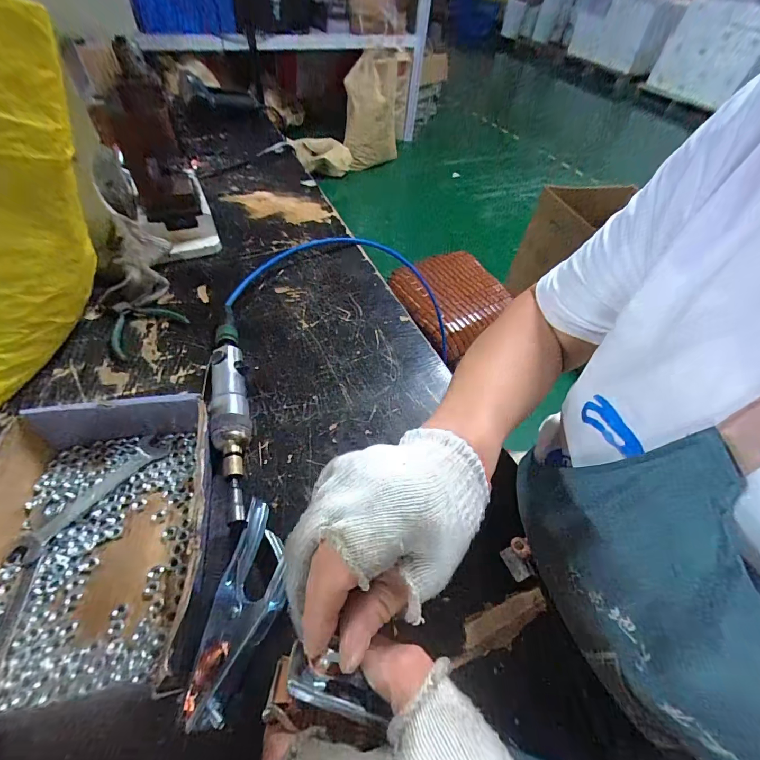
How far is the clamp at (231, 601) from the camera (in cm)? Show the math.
Edge pixels: (269, 508), (184, 728)
True size across the view: about 20.2 cm
Size in the image = sqrt((269 - 184)^2 + (728 - 508)^2) = 236 px
Focal length: about 370 px
Depth = focal length * true size / size in the image = 370 * 20.2 / 236 = 31.7 cm
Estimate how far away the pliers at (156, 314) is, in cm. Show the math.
Edge pixels: (113, 356), (183, 314)
True size across the view: about 11.4 cm
Size in the image = sqrt((183 - 113)^2 + (356 - 314)^2) = 82 px
Depth = focal length * true size / size in the image = 370 * 11.4 / 82 = 51.4 cm
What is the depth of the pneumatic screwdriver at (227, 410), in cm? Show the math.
Edge pixels: (223, 324), (236, 523)
True size across the view: about 23.0 cm
Size in the image = sqrt((236 - 223)^2 + (523 - 324)^2) = 199 px
Depth = focal length * true size / size in the image = 370 * 23.0 / 199 = 42.8 cm
